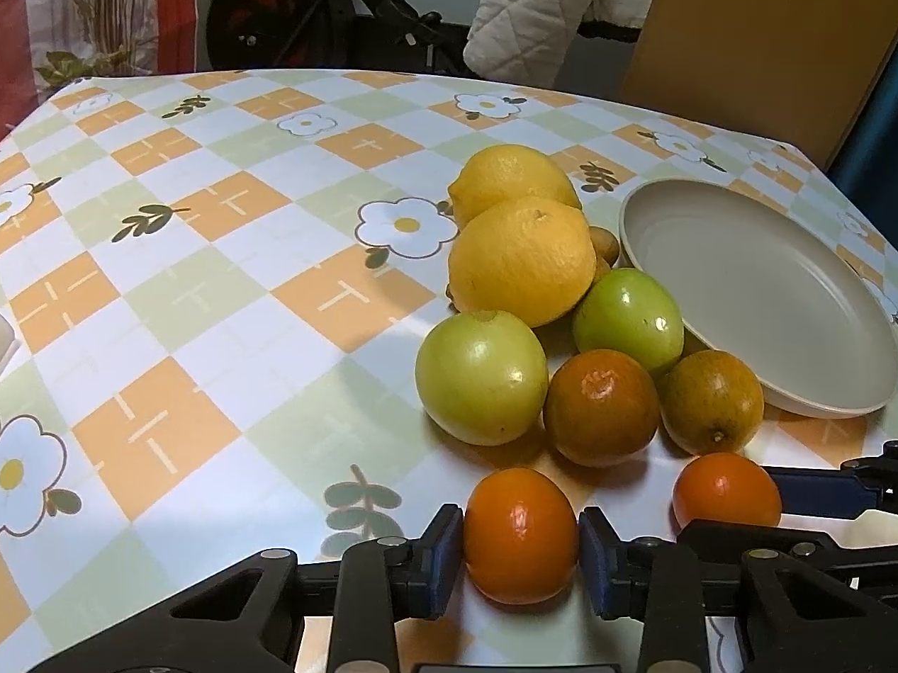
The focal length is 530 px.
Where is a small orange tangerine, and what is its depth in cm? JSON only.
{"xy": [522, 536], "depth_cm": 13.7}
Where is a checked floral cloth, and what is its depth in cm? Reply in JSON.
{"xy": [176, 269], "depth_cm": 21.5}
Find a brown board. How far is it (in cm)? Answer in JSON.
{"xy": [779, 21], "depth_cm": 48.4}
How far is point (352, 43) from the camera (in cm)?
97.0
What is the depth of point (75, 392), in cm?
16.3
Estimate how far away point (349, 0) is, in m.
0.878
